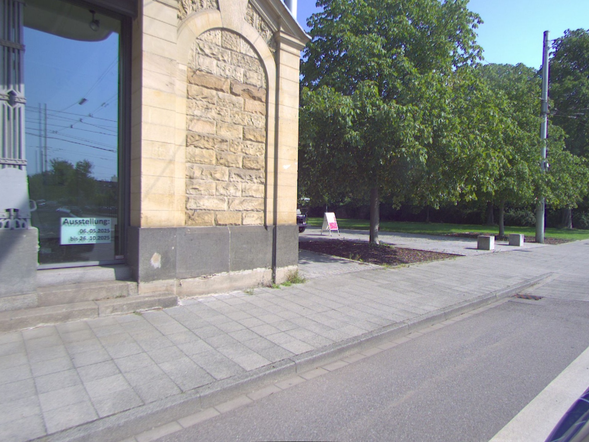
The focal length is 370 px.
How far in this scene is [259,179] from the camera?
6.46 m

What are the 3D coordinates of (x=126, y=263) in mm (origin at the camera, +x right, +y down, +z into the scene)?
(-2507, 601, 5468)

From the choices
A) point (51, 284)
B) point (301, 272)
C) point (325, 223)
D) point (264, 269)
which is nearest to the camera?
point (51, 284)

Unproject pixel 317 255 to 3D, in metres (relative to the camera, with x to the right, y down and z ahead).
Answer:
(0.62, 0.90, 9.85)

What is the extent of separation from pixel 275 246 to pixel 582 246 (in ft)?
50.0

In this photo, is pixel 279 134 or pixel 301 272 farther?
pixel 301 272

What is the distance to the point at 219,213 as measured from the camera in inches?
235

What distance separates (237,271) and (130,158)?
2.38 metres

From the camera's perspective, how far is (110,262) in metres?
5.34

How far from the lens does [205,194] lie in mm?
5823

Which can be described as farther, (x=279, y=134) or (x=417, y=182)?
(x=417, y=182)

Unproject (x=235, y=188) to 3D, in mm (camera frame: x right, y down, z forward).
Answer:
(-988, -537, 6153)

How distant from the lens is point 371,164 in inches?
376

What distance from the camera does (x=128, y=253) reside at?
18.0 feet

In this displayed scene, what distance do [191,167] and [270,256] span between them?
2044 mm

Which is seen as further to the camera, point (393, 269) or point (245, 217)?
point (393, 269)

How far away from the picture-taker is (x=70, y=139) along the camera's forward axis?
8.65 meters

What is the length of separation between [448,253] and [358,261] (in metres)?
4.28

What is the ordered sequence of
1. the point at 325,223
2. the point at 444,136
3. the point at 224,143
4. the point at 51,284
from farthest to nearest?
the point at 325,223 → the point at 444,136 → the point at 224,143 → the point at 51,284

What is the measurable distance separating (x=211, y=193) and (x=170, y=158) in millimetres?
858

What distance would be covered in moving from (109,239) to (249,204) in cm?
222

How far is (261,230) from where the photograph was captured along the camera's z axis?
644 cm

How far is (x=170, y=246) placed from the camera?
5308 millimetres
